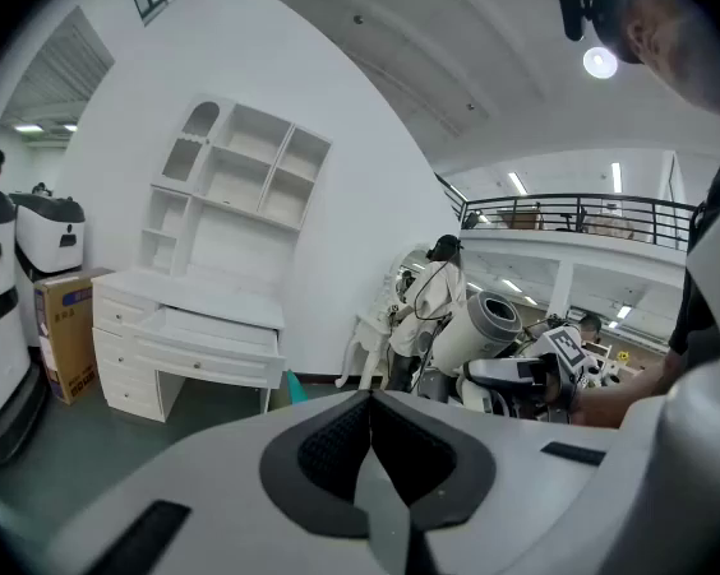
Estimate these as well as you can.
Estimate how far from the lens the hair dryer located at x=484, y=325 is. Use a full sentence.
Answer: From where the picture was taken, the hair dryer located at x=484, y=325 is about 0.18 m away.
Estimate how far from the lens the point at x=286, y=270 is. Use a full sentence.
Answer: From where the picture was taken, the point at x=286, y=270 is about 1.39 m away.
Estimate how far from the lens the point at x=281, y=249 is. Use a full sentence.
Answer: From where the picture was taken, the point at x=281, y=249 is about 1.35 m away.
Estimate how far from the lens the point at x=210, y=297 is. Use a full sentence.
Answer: From where the picture was taken, the point at x=210, y=297 is about 0.89 m away.
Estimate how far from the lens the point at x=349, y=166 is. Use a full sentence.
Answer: From where the picture was taken, the point at x=349, y=166 is about 1.45 m away.
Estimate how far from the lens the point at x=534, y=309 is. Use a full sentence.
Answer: From where the picture was taken, the point at x=534, y=309 is about 5.15 m away.
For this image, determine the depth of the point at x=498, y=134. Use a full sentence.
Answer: From where the picture was taken, the point at x=498, y=134 is about 3.66 m away.
